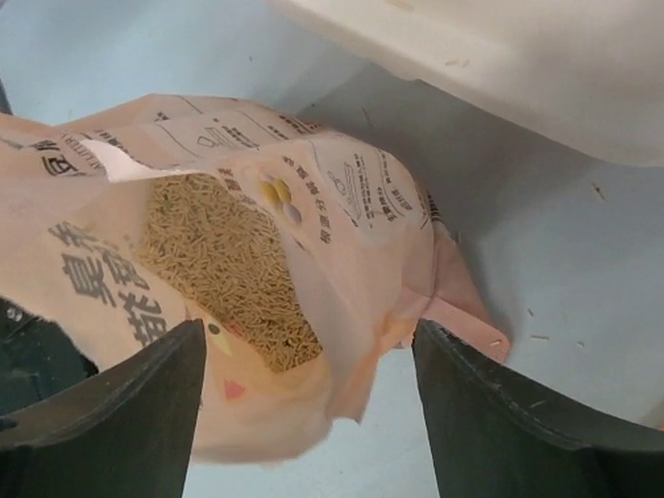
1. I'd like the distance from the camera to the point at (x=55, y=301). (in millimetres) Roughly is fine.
It's about 153 mm away.
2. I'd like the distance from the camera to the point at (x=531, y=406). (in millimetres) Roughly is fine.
It's about 85 mm away.
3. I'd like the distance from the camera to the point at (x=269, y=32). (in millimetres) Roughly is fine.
It's about 420 mm away.
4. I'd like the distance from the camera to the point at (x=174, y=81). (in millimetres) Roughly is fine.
It's about 452 mm away.
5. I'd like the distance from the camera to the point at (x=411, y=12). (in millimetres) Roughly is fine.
It's about 245 mm away.
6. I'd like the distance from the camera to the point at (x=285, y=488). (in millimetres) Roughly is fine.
It's about 353 mm away.
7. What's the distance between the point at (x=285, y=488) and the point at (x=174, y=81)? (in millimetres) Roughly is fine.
Roughly 347 mm.
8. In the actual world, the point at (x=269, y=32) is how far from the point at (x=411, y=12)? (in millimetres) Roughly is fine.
Somewhere around 205 mm.
